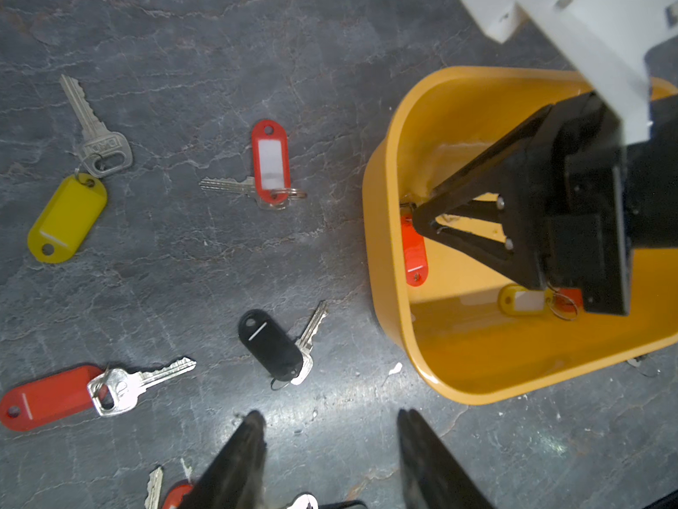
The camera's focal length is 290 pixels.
The red-tagged key at 413,250 appears at a camera distance of 205mm.
From the viewpoint of this photo, the yellow-tagged key at 522,301 is 237mm away.
In this image, the depth of pixel 454,57 is roughly 227mm.
The range from the camera to pixel 78,127 is 155mm.
From where the picture was taken, pixel 129,39 is about 162mm away.
